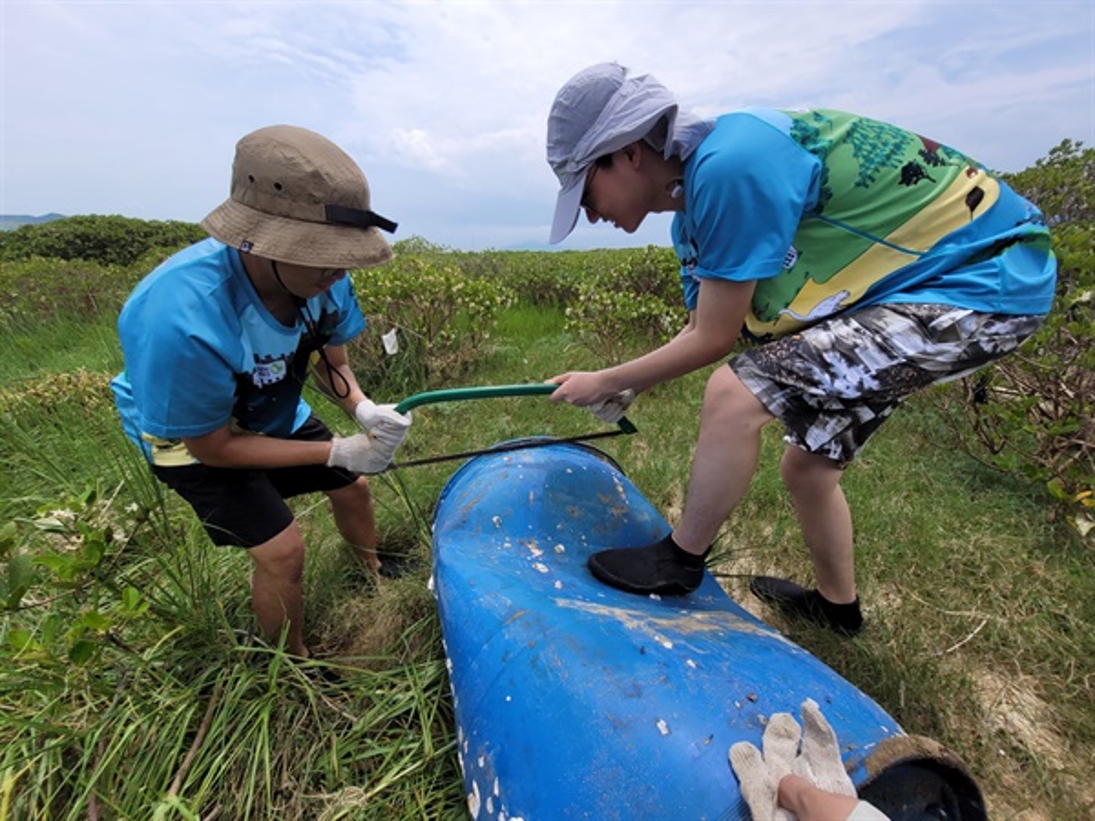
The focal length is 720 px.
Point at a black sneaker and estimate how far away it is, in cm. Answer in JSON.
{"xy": [650, 568], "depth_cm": 150.3}
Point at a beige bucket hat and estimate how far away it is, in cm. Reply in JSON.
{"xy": [300, 203], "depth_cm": 136.1}
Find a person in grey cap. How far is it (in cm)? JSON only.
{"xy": [800, 289], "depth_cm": 142.8}
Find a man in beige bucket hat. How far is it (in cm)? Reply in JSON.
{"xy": [261, 363], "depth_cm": 158.5}
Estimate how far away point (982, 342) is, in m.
1.345
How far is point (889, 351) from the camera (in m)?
1.334
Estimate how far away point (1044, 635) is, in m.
1.804
